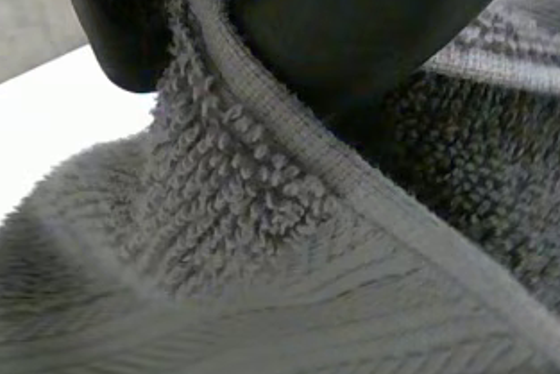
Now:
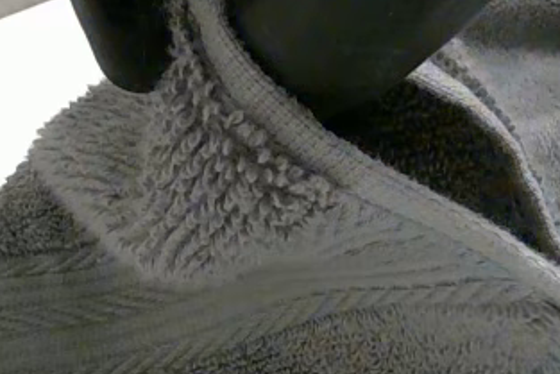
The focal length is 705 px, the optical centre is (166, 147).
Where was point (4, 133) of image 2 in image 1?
[5, 199]
